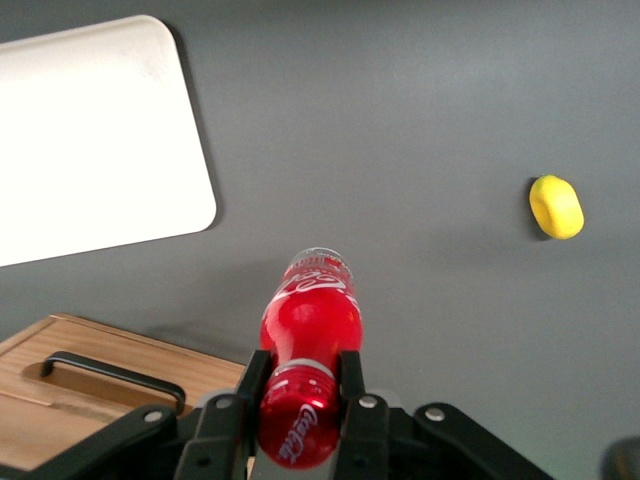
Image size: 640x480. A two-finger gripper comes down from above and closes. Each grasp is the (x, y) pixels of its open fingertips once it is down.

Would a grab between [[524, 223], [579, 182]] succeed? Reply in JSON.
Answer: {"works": true}

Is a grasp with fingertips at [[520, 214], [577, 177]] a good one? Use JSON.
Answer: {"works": true}

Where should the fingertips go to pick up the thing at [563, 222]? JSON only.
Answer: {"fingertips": [[522, 219], [581, 195]]}

